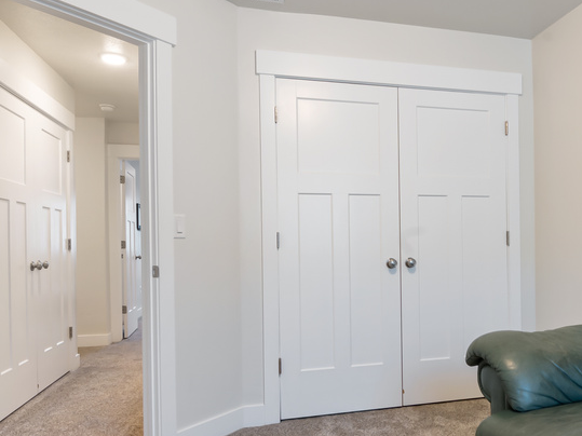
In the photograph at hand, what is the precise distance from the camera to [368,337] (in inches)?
118

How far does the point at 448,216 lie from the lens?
3.06m

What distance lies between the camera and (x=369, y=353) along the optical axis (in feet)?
9.78

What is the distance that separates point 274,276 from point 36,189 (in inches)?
82.3

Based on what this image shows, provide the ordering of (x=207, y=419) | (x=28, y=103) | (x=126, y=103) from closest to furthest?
(x=207, y=419), (x=28, y=103), (x=126, y=103)

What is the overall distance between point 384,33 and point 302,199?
1.19 meters

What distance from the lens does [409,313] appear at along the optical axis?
3012mm

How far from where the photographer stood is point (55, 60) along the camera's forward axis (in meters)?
4.20

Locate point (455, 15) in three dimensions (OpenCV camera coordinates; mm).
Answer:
(1030, -1256, 2953)

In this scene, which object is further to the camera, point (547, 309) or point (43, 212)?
point (43, 212)

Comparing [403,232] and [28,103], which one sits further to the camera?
[28,103]

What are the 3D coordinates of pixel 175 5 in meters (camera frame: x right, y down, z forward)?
(-0.55, -1.08, 2.73)

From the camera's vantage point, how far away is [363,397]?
9.72 ft

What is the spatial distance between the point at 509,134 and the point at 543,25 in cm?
72

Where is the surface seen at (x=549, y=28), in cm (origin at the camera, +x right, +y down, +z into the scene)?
(169, -125, 299)

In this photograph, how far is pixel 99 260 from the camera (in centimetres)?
571

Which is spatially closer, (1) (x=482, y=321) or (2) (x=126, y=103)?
(1) (x=482, y=321)

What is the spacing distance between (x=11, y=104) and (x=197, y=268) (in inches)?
75.3

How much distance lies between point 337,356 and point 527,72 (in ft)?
7.60

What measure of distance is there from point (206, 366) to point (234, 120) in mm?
1390

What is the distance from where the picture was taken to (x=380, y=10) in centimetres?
297

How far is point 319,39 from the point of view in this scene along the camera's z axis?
308cm

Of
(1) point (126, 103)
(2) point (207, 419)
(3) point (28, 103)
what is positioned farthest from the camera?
(1) point (126, 103)
